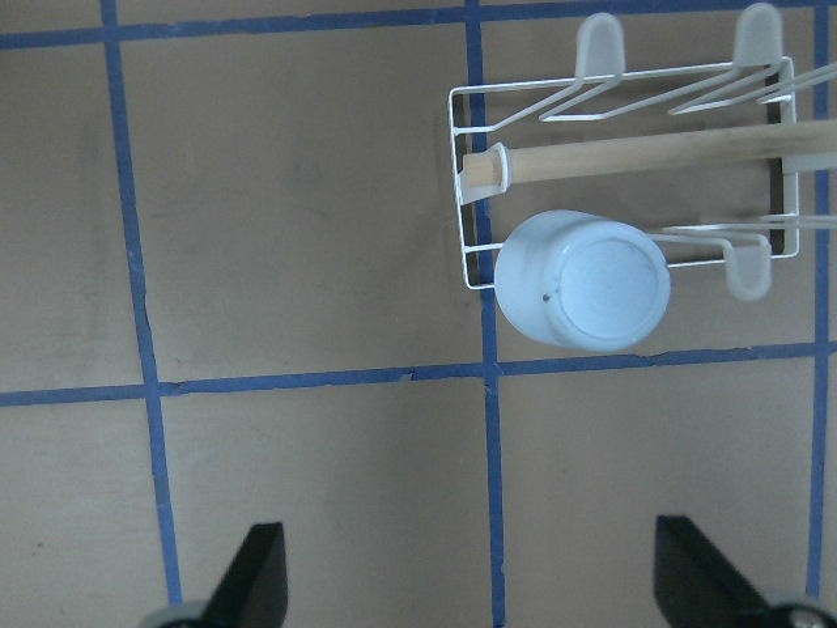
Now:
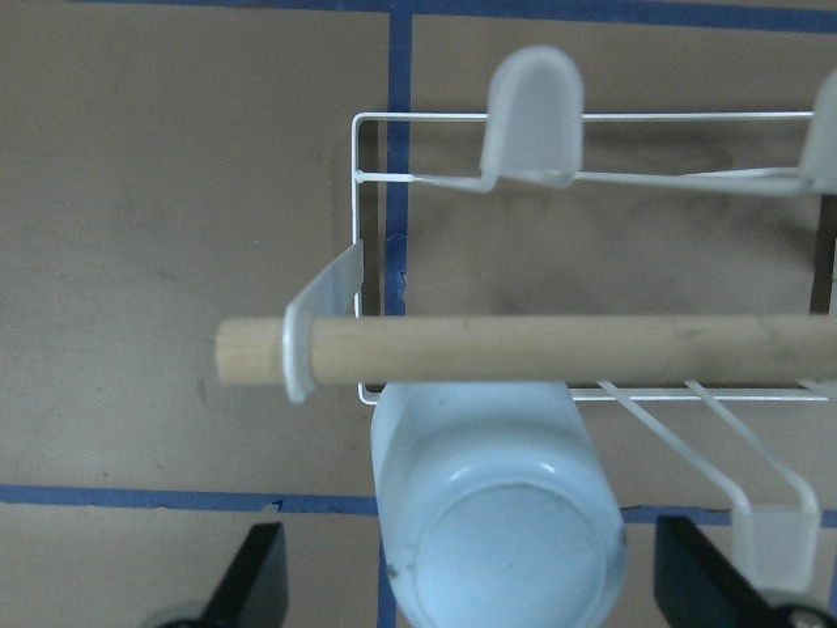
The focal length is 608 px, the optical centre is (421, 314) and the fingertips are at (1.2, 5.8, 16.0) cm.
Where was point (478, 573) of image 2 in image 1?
[592, 292]
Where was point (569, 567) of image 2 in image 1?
[640, 285]
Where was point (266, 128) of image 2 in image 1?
[388, 107]
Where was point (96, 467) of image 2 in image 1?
[279, 358]
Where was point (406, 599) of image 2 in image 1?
[555, 311]
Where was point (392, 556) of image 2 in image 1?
[546, 287]
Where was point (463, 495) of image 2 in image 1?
[582, 248]
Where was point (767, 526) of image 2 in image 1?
[743, 255]
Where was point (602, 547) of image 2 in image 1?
[657, 271]
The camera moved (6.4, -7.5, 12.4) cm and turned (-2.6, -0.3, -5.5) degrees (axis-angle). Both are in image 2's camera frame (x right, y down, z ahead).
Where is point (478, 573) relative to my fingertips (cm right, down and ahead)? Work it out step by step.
Match in image 1: (592, 292)
Lens distortion: small
With the camera's turn undone = (592, 292) rotated by (2.6, 0.3, 5.5) degrees = (598, 281)
Shift in y = 281 − 573 = -292 px
Pixels from centre = 281 − 314 = -33 px
Depth = (focal length × move down − pixels from centre × move ahead) / shift = (608 × (-7.5) − (-33) × 12.4) / (-292) = (-4560 − (-409.2)) / (-292) = -4150.8 / (-292) = 14.2 cm
Right of the camera = (x − centre x) × depth / focal length = (478 − 421) × 14.2 / 608 = 1.3 cm
Down from the camera = (y − centre y) × depth / focal length = (573 − 314) × 14.2 / 608 = 6.0 cm
Offset = (right, down, depth) − fingertips = (1.3, 6.0, 14.2) − (1.2, 5.8, 16.0) = (0.1, 0.2, -1.8) cm
Would the fingertips close on that exact spot? yes
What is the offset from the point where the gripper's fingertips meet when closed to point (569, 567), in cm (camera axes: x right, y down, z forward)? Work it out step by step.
Match in image 1: (640, 285)
Lens distortion: small
With the camera's turn undone = (640, 285) rotated by (2.6, 0.3, 5.5) degrees = (647, 279)
Shift in y = 279 − 567 = -288 px
Pixels from centre = 279 − 314 = -35 px
Depth = (focal length × move down − pixels from centre × move ahead) / shift = (608 × (-7.5) − (-35) × 12.4) / (-288) = (-4560 − (-434)) / (-288) = -4126 / (-288) = 14.3 cm
Right of the camera = (x − centre x) × depth / focal length = (569 − 421) × 14.3 / 608 = 3.5 cm
Down from the camera = (y − centre y) × depth / focal length = (567 − 314) × 14.3 / 608 = 6.0 cm
Offset = (right, down, depth) − fingertips = (3.5, 6.0, 14.3) − (1.2, 5.8, 16.0) = (2.3, 0.2, -1.7) cm
Would the fingertips close on that exact spot? maybe
